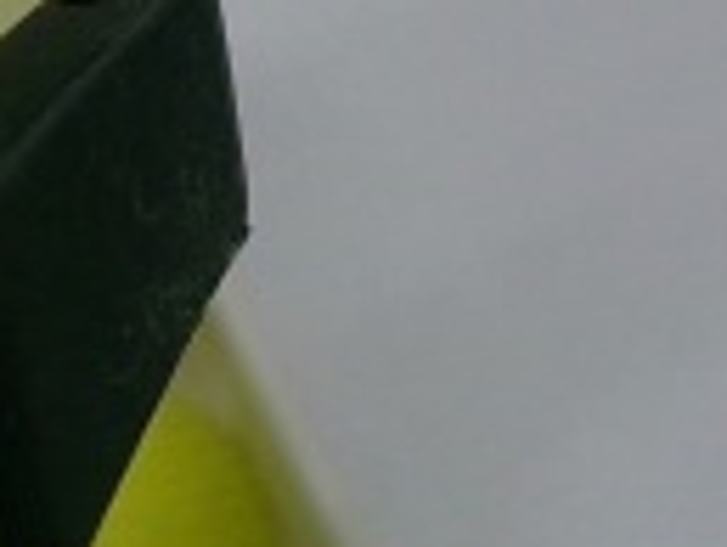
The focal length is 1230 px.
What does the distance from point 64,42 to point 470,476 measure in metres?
0.174

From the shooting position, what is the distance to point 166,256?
9.4cm

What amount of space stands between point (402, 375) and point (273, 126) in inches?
2.77

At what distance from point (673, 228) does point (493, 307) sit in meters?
0.046

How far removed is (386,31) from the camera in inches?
12.15

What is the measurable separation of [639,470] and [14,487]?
185 millimetres

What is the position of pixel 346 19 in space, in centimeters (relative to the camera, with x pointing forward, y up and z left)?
(31.0, 6.3, 0.4)

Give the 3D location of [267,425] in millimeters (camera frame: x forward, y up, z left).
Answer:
(158, -18, 11)

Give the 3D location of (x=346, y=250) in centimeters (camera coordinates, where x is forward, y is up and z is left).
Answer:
(27.7, 0.5, 0.3)

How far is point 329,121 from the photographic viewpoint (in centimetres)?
29.5

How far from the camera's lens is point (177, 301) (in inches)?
3.75

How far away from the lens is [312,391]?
0.854 feet

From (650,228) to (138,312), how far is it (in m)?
0.202

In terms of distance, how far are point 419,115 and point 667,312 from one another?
7.6 cm

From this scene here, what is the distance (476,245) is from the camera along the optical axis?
10.85 inches

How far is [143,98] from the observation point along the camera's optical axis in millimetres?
90

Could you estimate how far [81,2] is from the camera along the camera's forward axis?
0.096m

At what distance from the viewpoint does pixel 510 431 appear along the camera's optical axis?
253 millimetres
